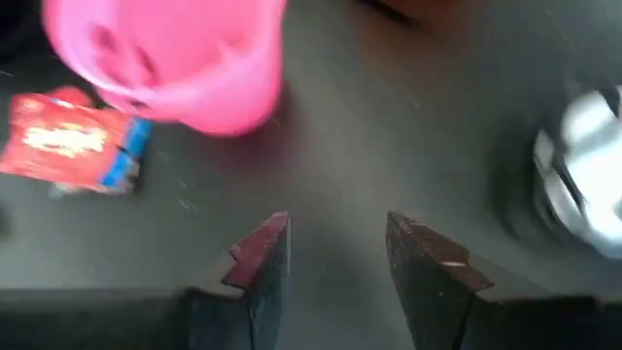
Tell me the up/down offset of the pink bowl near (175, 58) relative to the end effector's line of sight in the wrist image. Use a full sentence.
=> The up/down offset of the pink bowl near (175, 58) from the tool axis, in the end effector's frame, is 2.1 inches up.
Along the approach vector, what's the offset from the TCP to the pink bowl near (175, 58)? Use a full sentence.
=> The approach-axis offset between the TCP and the pink bowl near (175, 58) is 8.7 inches.
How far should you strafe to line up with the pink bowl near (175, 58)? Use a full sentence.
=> The side offset from the fingertips to the pink bowl near (175, 58) works out to 5.5 inches left.
